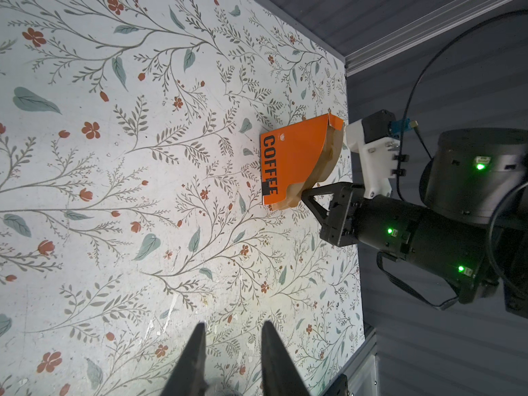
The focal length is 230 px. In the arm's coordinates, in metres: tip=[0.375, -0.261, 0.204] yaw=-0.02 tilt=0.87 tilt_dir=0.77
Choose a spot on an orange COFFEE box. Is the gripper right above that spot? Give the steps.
Orange COFFEE box: at (291, 159)
Going straight down, the gripper lands at: (112, 274)
Gap right in the picture: about 0.217 m
Gap up in the picture: about 0.138 m
Picture right, in the arm's axes = (cos(yaw), sin(yaw)) = (cos(-0.02), sin(-0.02)) = (1.000, -0.020)
Picture up, in the arm's axes = (-sin(yaw), cos(yaw)) = (0.020, 1.000)
Move = gap right * picture right + gap up * picture up = 0.217 * (1.000, -0.020) + 0.138 * (0.020, 1.000) = (0.220, 0.134) m
Goal = tip + move = (0.375, -0.261) + (0.220, 0.134) = (0.595, -0.127) m
Distance to move = sqrt(0.220^2 + 0.134^2) = 0.258 m
Lined up (within 0.02 m)? 0.258 >= 0.02, so no
